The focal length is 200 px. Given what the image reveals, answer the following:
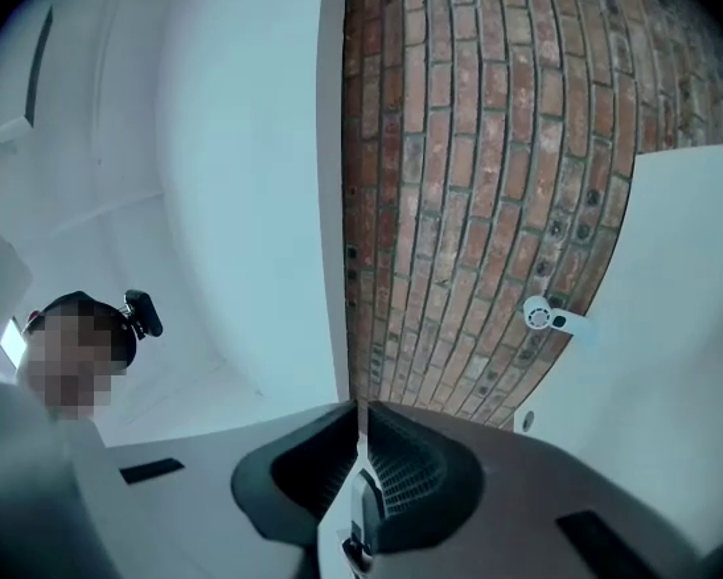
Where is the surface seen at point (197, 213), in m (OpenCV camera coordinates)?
(-0.828, -0.396, 0.815)

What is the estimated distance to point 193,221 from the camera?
2.865 feet

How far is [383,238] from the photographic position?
21.52 inches

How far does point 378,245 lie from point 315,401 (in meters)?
0.86

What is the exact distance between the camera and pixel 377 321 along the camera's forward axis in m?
0.69

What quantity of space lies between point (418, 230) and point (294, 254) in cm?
34.2

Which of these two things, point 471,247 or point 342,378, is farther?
point 342,378

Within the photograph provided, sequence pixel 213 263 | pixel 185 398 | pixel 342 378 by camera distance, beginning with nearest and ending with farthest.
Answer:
pixel 342 378, pixel 213 263, pixel 185 398

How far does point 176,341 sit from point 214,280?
1.03 m

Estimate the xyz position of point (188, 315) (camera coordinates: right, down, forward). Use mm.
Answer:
(-1561, 216, 1454)

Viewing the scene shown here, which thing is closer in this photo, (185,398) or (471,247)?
(471,247)

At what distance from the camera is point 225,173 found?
0.57m

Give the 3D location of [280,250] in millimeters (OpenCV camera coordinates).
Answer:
(-241, -118, 570)

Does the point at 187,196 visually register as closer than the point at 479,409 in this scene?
No

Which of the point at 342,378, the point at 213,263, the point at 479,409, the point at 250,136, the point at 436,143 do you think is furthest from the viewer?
the point at 213,263

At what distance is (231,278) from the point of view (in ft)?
2.78

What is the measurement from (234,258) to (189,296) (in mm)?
1224

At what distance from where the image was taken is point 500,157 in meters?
0.32

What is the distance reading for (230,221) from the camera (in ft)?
2.17

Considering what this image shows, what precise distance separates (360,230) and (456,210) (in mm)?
270

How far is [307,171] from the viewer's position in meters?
0.41

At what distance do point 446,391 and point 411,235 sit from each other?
0.57 metres

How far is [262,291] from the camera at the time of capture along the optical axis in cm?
73.1
